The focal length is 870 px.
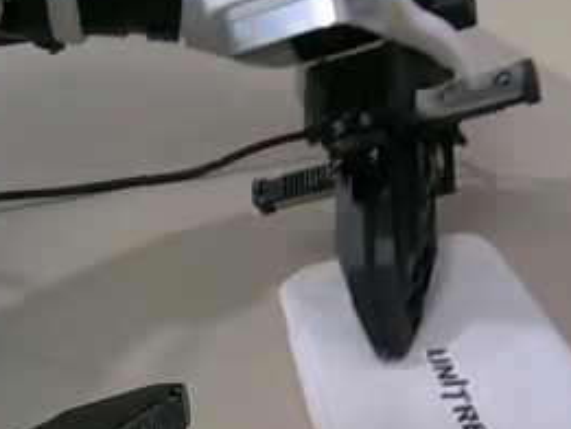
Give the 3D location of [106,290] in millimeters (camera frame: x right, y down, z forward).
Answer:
(-77, 34, 392)

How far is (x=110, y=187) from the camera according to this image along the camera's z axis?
473 mm

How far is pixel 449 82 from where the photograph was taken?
311 millimetres

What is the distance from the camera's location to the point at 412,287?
287 millimetres

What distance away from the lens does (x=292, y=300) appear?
0.321 meters

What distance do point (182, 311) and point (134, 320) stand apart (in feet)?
0.066

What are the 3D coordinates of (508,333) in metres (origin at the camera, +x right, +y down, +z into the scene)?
(0.075, 0.040, 0.283)

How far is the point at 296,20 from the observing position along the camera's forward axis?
0.267m

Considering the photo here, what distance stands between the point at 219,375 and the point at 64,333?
8.2 centimetres

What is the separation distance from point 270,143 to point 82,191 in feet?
0.332

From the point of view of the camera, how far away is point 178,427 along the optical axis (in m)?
0.101

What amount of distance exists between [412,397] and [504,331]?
44mm

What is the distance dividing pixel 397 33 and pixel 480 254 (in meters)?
0.093

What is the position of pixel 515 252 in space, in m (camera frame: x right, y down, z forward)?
(0.099, 0.016, 0.364)

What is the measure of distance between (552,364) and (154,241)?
0.700 feet

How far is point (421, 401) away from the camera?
26.0 cm

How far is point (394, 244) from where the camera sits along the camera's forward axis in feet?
0.936

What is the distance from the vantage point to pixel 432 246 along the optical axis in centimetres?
30.3
